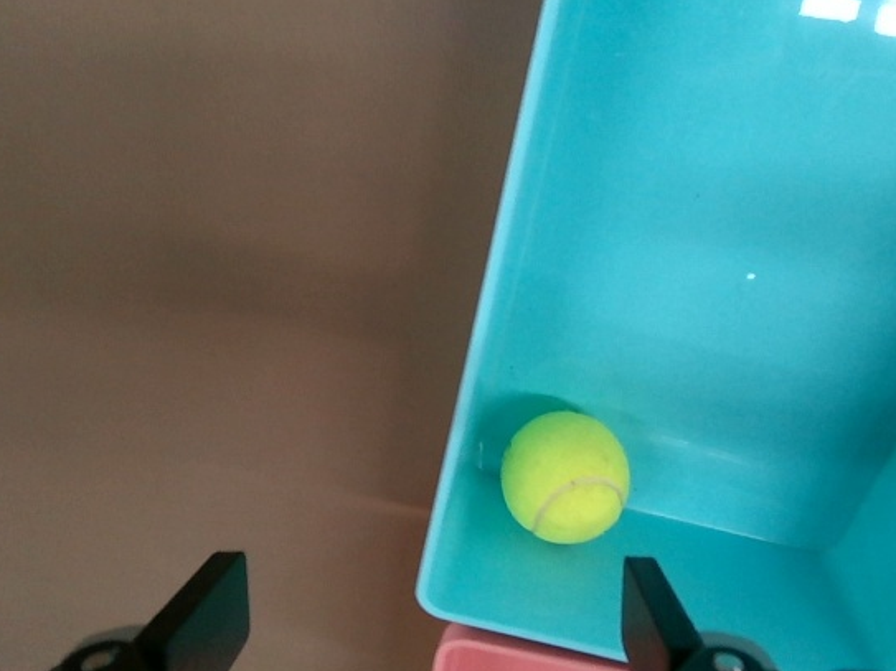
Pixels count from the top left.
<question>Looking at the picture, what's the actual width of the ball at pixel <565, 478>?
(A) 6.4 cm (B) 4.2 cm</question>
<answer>(A)</answer>
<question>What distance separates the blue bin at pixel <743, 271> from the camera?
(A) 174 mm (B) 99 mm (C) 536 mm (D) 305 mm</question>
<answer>(D)</answer>
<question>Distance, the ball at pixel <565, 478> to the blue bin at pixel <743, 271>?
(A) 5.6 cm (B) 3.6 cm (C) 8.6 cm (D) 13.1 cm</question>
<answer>(D)</answer>
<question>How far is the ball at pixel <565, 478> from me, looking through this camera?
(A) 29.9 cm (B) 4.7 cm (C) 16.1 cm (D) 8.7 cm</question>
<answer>(A)</answer>
